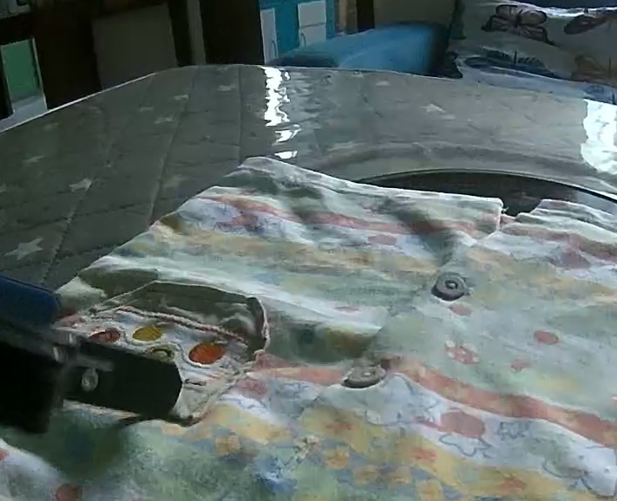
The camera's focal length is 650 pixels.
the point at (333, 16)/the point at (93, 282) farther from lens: the point at (333, 16)
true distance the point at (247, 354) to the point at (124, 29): 3095 mm
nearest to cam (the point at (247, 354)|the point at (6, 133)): the point at (247, 354)
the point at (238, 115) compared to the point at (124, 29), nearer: the point at (238, 115)
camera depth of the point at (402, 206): 340 mm
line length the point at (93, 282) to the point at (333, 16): 3737 mm
